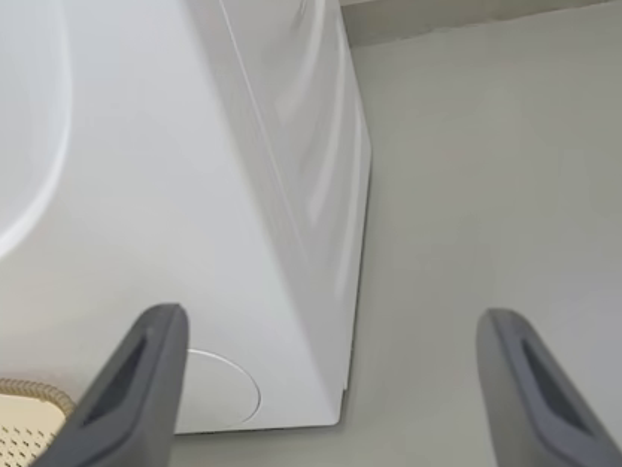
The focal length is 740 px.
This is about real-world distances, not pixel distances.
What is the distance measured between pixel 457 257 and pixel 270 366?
0.27 m

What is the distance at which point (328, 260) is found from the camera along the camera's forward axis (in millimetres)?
609

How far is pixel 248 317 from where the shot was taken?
51.3 centimetres

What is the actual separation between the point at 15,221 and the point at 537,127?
608 mm

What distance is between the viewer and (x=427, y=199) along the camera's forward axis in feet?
2.67

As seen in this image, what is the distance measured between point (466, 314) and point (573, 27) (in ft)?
1.84

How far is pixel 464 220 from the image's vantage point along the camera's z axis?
771 millimetres

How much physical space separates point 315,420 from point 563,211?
342 mm

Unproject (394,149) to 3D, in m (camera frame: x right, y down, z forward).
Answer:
(0.105, -0.104, 0.905)

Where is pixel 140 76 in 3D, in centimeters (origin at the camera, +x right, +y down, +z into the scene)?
(-9.3, -8.6, 39.9)

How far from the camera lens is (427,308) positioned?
2.245 feet

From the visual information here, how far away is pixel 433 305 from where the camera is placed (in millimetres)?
685

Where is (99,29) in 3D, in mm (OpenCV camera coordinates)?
(-112, -109, 384)

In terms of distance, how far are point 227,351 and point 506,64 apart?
25.31 inches

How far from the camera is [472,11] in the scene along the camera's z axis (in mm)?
1096

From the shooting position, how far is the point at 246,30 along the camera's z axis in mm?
460

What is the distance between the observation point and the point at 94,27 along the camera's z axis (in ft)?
1.26
